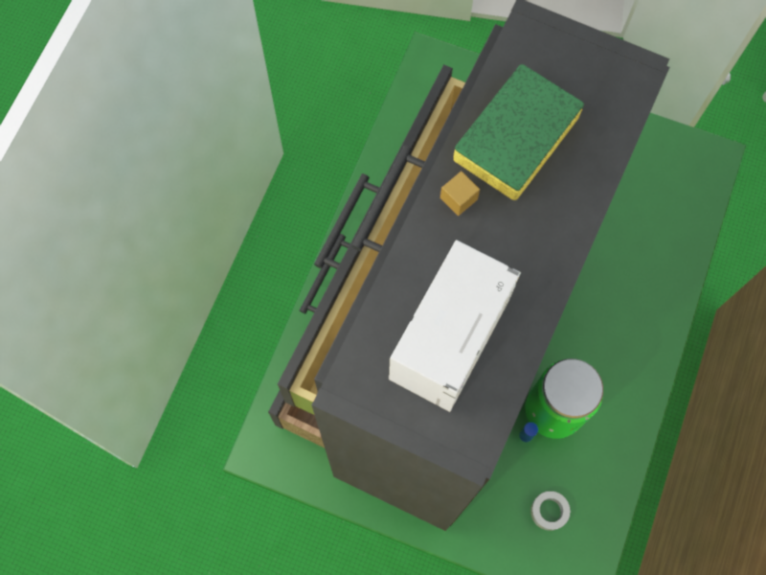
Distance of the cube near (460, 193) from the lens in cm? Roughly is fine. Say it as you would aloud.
ninety-three centimetres
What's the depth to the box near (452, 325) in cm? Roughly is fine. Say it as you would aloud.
eighty-three centimetres
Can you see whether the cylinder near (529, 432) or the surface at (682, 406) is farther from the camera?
the surface at (682, 406)
